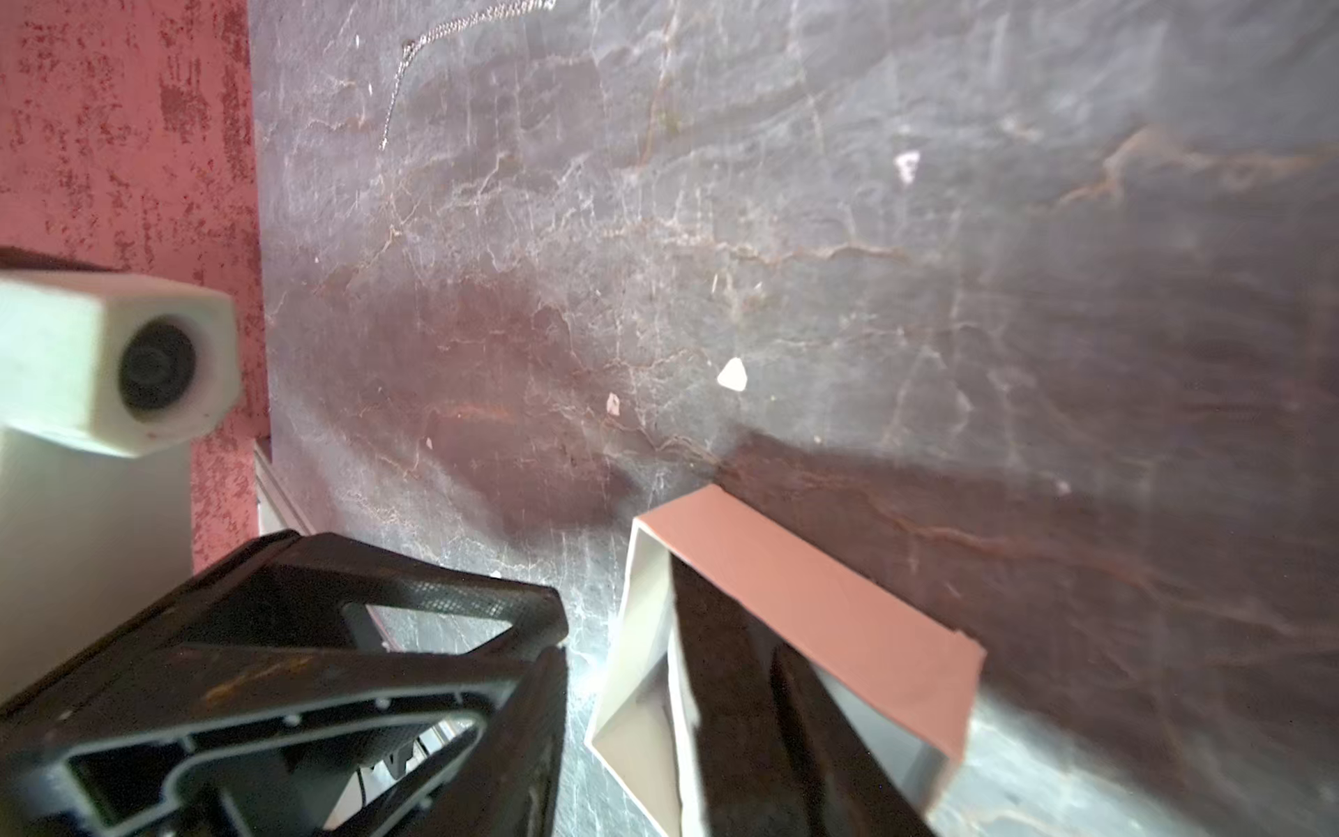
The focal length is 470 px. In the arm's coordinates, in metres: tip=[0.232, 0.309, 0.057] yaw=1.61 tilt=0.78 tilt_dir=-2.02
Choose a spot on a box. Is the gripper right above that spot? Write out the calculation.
Box: pixel (796, 580)
Spot straight below the gripper: (775, 590)
Offset right in the picture ≈ 0.013 m
Offset up in the picture ≈ 0.012 m
Picture right, in the arm's axes = (cos(yaw), sin(yaw)) = (cos(1.61), sin(1.61)) = (-0.039, 0.999)
Picture up, in the arm's axes = (-sin(yaw), cos(yaw)) = (-0.999, -0.039)
Move = offset right * picture right + offset up * picture up = 0.013 * (-0.039, 0.999) + 0.012 * (-0.999, -0.039) = (-0.012, 0.013) m
Target = tip + move = (0.232, 0.309) + (-0.012, 0.013) = (0.220, 0.322) m
Length of the move = sqrt((-0.012)^2 + 0.013^2) = 0.018 m
Lined up (within 0.02 m)? 0.018 < 0.02, so yes
